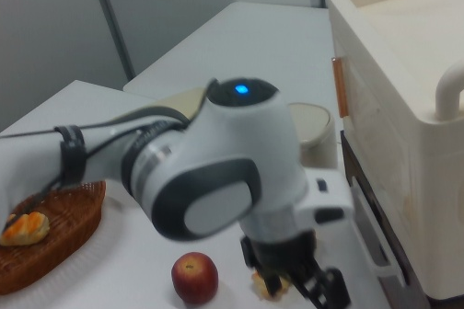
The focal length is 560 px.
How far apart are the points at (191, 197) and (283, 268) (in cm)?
19.0
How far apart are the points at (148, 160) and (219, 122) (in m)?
0.081
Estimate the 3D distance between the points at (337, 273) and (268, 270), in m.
0.096
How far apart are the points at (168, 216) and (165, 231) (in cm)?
2.1
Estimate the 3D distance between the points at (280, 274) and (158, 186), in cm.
26.0
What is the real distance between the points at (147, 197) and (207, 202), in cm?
5.8
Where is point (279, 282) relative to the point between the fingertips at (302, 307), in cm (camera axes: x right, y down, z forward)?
-2.7, -2.4, 2.7
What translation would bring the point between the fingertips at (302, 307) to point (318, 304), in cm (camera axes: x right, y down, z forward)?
0.9, -2.6, -6.5
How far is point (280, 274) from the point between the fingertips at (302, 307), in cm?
7.2
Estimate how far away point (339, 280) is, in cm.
63.9
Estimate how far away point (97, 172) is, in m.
0.600
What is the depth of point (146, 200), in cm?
53.0
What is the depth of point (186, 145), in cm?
53.1
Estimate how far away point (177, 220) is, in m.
0.517
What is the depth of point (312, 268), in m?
0.656
